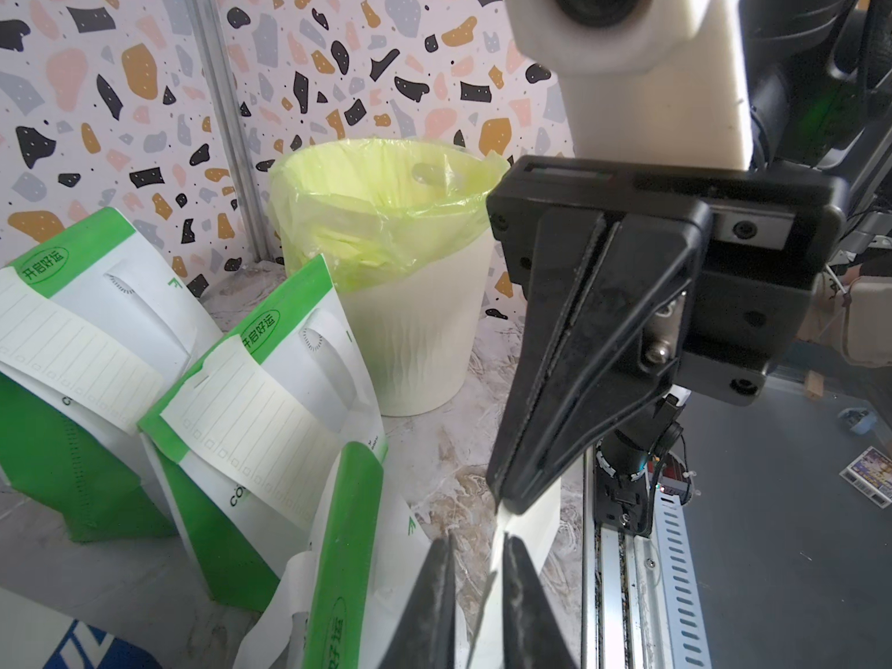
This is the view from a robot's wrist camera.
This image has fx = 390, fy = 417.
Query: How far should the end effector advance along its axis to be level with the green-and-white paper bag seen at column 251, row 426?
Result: 15.1cm
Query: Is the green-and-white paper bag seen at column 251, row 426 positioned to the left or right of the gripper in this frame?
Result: Left
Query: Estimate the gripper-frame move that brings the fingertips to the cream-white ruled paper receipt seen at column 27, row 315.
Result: 35.6cm to the left / 3.5cm down / 21.7cm forward
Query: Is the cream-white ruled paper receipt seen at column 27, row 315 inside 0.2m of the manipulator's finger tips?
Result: Nope
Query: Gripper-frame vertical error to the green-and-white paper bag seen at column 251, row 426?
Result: 8.5cm down
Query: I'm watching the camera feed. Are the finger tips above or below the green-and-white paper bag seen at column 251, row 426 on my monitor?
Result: Below
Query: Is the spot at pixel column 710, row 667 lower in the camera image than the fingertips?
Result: Yep
